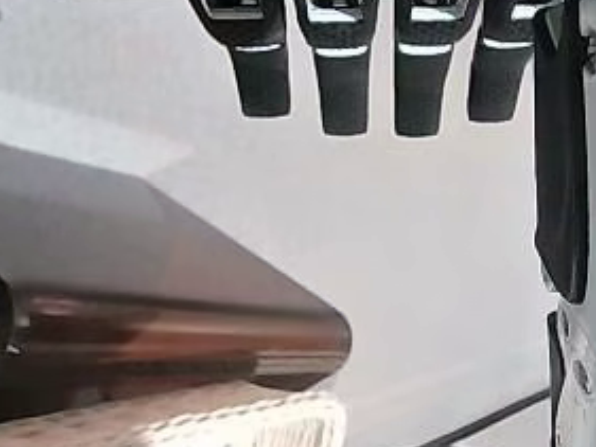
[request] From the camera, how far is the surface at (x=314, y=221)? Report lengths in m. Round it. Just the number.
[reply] 0.91
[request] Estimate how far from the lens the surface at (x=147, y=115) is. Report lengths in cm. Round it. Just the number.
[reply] 72
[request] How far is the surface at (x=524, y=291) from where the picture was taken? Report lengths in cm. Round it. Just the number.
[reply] 133
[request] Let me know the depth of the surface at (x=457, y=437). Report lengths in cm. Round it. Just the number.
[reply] 127
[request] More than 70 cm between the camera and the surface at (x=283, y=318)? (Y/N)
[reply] N
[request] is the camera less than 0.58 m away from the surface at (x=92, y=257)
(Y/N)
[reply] Y
